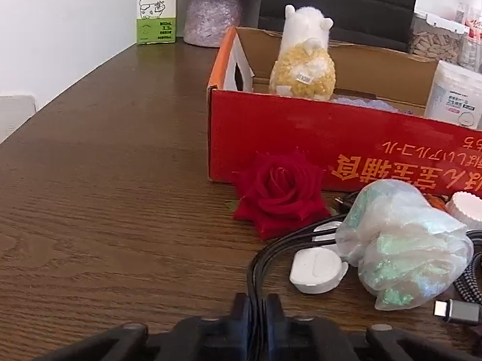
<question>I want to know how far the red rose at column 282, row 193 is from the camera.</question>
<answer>20.8 centimetres.</answer>
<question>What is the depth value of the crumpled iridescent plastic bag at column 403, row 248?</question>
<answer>15.8 centimetres.</answer>
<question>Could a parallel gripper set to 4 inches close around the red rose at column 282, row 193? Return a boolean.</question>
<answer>True</answer>
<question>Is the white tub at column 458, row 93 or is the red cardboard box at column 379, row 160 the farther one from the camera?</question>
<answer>The white tub.</answer>
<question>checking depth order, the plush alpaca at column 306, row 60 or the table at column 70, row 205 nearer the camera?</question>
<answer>The table.</answer>
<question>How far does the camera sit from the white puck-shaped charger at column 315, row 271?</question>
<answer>18.3 centimetres.</answer>
